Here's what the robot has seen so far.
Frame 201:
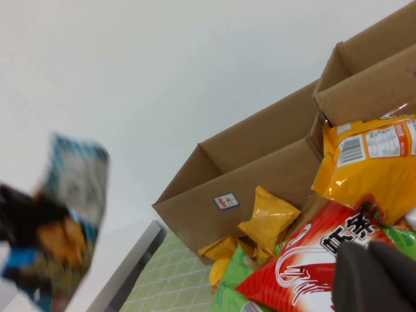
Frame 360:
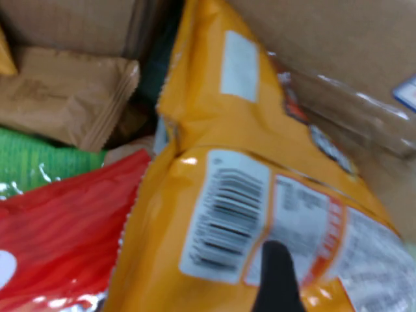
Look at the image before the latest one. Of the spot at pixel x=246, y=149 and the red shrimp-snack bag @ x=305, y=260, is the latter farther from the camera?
no

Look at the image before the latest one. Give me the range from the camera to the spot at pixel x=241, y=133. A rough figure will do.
The camera is 77 centimetres from the spot at pixel x=241, y=133.

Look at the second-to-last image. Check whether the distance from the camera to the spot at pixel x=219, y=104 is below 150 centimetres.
yes

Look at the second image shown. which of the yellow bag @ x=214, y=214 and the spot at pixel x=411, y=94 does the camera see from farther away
I think the spot at pixel x=411, y=94.

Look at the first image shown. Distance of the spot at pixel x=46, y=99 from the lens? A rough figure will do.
About 93 centimetres.

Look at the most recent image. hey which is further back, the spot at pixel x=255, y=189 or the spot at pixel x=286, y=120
Probably the spot at pixel x=286, y=120.

